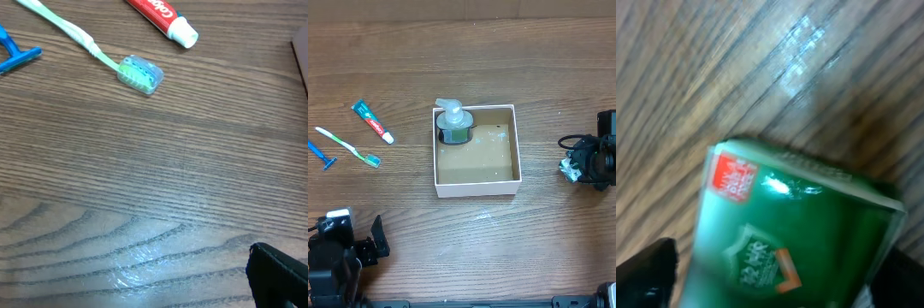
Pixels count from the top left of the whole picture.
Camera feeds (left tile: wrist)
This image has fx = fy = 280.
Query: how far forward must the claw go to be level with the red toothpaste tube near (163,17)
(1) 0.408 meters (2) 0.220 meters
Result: 2
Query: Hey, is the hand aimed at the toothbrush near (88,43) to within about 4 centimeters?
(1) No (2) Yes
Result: 1
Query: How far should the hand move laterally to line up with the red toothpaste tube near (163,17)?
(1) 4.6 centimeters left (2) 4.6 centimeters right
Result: 2
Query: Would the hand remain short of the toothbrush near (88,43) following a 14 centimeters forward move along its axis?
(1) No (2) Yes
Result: 2
